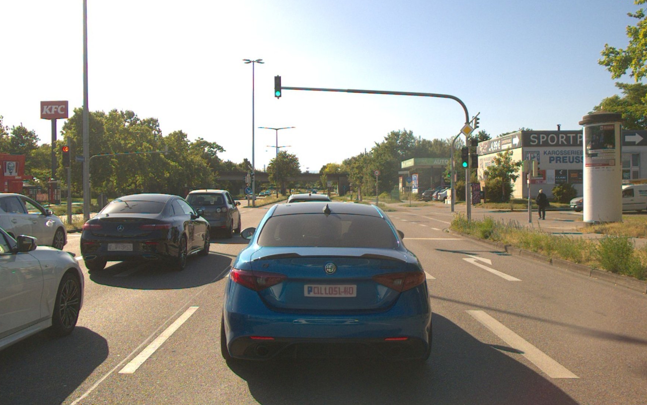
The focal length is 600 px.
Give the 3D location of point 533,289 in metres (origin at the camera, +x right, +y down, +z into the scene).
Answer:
(3.51, 1.38, 9.99)

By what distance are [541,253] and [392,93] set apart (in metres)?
11.6

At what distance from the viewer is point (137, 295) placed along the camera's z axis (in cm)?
898

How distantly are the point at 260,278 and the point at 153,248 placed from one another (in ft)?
21.3

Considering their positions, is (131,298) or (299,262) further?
(131,298)

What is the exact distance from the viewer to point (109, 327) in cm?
683

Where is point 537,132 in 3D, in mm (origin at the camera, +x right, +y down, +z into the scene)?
(19919, -6188, 55223)

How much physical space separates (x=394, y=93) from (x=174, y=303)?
18.0 metres

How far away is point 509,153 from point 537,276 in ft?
145

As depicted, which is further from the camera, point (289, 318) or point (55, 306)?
point (55, 306)

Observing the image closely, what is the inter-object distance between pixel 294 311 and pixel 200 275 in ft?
21.9

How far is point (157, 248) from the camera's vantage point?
35.0 ft

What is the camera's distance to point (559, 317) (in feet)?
25.0

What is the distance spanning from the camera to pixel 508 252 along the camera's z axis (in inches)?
644

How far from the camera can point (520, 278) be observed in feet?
37.3

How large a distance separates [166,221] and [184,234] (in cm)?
109

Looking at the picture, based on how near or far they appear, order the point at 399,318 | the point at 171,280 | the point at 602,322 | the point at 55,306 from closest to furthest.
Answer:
the point at 399,318
the point at 55,306
the point at 602,322
the point at 171,280

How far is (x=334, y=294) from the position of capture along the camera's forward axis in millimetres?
4650

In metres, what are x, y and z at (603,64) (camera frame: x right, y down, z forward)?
(12.05, -5.68, 25.58)

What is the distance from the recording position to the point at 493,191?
2152 inches

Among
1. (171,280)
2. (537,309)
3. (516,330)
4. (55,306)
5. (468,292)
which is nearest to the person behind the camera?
(55,306)

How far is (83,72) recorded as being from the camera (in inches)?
996
